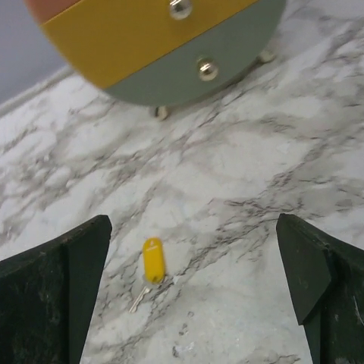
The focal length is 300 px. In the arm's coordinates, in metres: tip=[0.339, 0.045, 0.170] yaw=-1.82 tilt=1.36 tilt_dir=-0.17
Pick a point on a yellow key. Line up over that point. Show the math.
Yellow key: pixel (153, 259)
Going straight down, the gripper lands at: (255, 271)
Offset right in the image ≈ -0.107 m
Offset up in the image ≈ 0.018 m
Image right, in the arm's axes = (cos(yaw), sin(yaw)) = (cos(-1.82), sin(-1.82)) = (-0.247, -0.969)
Image up, in the arm's axes = (-sin(yaw), cos(yaw)) = (0.969, -0.247)
Move = offset right × image right + offset up × image up = -0.107 × (-0.247, -0.969) + 0.018 × (0.969, -0.247) = (0.044, 0.099) m
Target = tip + move = (0.339, 0.045) + (0.044, 0.099) = (0.383, 0.144) m
Length of the move = √(0.044² + 0.099²) = 0.108 m
Lined up to begin with (within 0.02 m)? 0.108 ≥ 0.02, so no
